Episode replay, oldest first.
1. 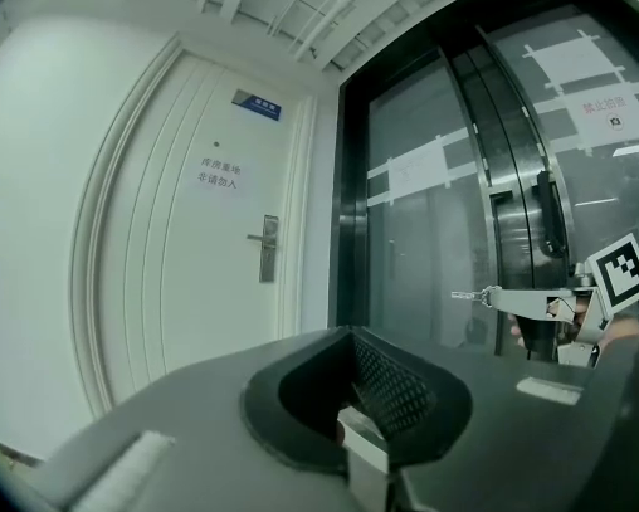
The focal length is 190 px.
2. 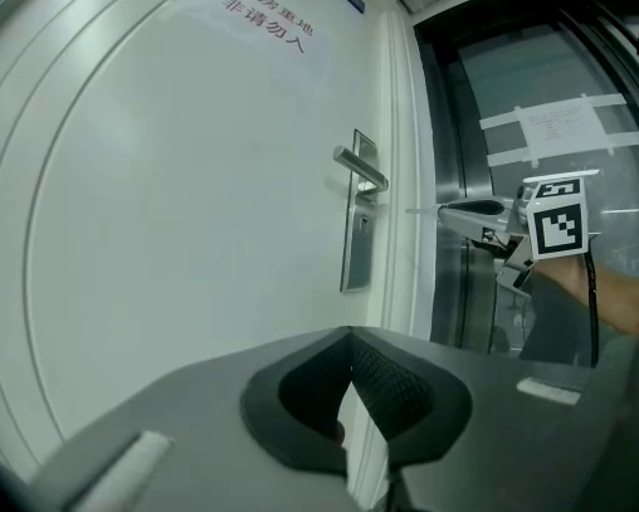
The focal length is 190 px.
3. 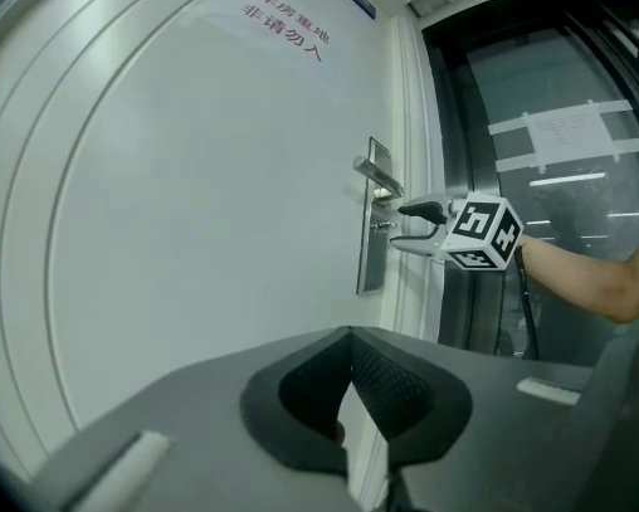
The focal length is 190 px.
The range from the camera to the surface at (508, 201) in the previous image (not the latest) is 16.9 cm.
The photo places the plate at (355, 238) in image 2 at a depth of 34.4 cm.
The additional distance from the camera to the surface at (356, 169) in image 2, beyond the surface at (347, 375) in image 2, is 17.1 cm.
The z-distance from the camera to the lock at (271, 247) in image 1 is 96.1 cm.
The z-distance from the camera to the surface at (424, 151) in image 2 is 49.2 cm.
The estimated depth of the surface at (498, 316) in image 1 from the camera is 42.2 cm.
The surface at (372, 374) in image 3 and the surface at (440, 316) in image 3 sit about 63.8 cm from each other.
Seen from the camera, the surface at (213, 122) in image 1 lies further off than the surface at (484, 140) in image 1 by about 32.8 cm.
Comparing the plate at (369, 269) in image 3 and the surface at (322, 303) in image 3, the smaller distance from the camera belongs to the surface at (322, 303) in image 3.
